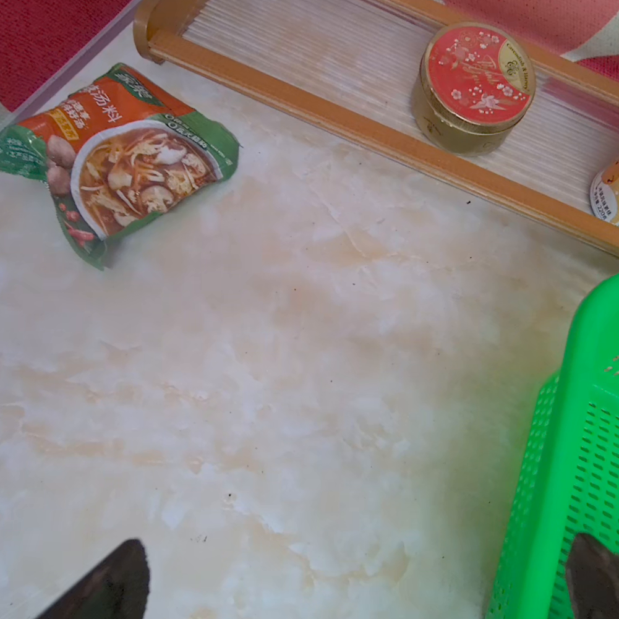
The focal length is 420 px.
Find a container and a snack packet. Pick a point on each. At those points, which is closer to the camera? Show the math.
Container: at (477, 82), depth ≈ 34.4 cm
Snack packet: at (122, 151), depth ≈ 29.4 cm
Compare the depths: 29.4 < 34.4
Closer: snack packet
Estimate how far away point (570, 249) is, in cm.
35.8
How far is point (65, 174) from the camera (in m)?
0.27
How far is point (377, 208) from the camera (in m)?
0.34
